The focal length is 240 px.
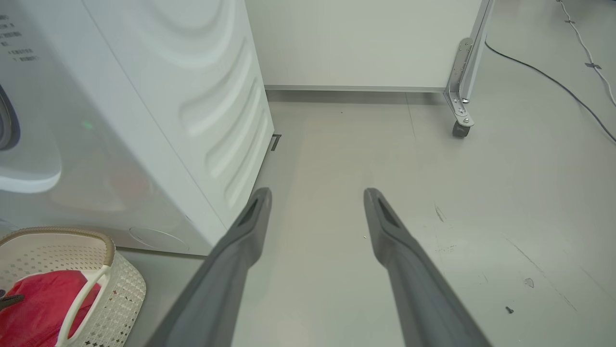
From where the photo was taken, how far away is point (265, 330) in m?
0.450

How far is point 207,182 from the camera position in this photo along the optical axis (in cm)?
43.5

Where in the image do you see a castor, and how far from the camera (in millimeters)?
[461,130], 721 millimeters

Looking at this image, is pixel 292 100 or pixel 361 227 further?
pixel 292 100

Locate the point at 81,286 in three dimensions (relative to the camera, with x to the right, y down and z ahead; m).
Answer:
(-0.382, 0.168, 0.397)

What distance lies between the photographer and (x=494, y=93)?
91.0 cm

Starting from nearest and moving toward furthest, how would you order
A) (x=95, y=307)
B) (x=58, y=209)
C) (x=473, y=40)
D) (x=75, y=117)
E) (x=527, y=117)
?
(x=75, y=117) < (x=95, y=307) < (x=58, y=209) < (x=473, y=40) < (x=527, y=117)

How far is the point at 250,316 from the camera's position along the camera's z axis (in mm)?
468

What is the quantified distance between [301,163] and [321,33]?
0.411 m

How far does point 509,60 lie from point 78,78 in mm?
1584

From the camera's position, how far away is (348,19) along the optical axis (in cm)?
69.2

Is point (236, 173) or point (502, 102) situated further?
point (502, 102)

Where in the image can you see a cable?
[560,84]

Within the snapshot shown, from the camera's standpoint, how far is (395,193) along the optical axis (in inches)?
24.99

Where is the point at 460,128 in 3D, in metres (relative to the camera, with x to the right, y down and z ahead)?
(0.489, -0.191, 0.719)

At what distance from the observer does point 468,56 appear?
0.715 m

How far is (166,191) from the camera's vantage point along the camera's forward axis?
0.339 metres

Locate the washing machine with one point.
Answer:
[145, 121]

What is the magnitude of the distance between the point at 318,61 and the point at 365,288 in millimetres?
714

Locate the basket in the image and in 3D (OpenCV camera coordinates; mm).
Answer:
(121, 289), at (-321, 176, 412)

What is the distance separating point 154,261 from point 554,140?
1221 mm
